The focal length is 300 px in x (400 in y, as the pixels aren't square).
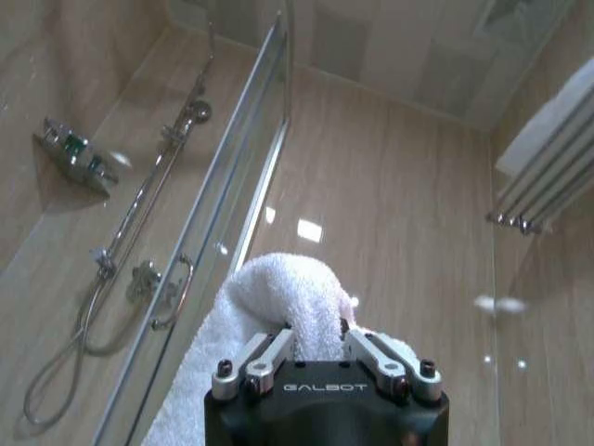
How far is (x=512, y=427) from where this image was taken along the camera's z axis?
1066 mm

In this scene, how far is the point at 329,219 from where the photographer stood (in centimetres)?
139.0

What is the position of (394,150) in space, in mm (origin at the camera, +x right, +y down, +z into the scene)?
(503, -311, 1572)

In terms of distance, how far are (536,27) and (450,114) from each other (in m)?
0.456

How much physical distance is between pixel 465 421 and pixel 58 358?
1500mm

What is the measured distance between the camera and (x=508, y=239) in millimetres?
1313

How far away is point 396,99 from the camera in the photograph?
1705 millimetres

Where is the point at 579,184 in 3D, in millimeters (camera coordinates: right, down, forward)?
(891, -107, 945)

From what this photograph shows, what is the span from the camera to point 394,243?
1.370m

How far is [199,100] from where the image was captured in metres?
1.579

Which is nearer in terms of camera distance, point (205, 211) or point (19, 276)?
point (205, 211)

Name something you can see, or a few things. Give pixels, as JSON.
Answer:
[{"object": "towel", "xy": [278, 297]}]

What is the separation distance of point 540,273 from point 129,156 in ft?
5.770

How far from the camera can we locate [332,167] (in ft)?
4.925

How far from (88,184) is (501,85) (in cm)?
198.4

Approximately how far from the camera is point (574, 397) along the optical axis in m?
0.858

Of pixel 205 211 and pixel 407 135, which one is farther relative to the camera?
pixel 407 135
